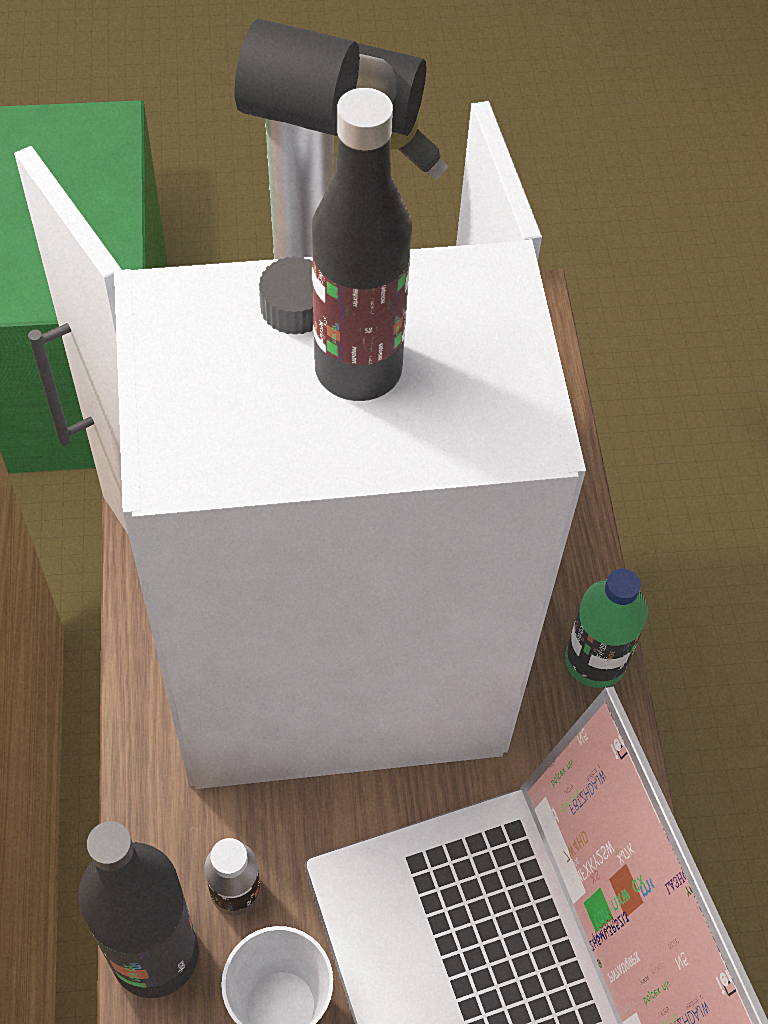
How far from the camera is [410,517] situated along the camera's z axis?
0.953m

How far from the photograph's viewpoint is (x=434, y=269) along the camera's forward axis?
1.021 meters

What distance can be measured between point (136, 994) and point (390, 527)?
528 mm

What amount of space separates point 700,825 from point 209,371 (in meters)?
1.493

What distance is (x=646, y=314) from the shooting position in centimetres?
272.6

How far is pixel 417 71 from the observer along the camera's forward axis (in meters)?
1.358

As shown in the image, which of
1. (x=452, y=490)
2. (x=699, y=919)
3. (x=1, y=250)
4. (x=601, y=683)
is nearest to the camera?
(x=452, y=490)

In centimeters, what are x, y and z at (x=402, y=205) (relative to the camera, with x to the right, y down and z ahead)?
(1.1, -18.0, 84.2)

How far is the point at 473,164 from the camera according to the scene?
1.139 metres

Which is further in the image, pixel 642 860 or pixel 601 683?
pixel 601 683

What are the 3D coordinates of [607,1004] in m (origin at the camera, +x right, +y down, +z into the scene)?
(0.191, 0.421, 1.227)

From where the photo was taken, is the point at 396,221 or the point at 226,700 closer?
the point at 396,221

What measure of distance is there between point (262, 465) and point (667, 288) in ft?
6.475

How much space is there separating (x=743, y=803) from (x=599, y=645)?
1.031m

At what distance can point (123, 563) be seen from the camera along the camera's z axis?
57.01 inches

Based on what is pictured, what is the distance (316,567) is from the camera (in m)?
0.995

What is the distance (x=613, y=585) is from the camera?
1.273 meters

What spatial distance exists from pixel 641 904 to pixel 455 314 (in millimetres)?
509

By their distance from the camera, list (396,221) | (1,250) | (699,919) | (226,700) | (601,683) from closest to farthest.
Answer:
(396,221) → (699,919) → (226,700) → (601,683) → (1,250)

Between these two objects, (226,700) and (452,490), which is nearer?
(452,490)

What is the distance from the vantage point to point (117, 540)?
1.461m

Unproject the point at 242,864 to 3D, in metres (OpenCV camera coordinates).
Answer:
(-0.117, 0.293, 1.192)

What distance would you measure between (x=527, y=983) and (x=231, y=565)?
502mm
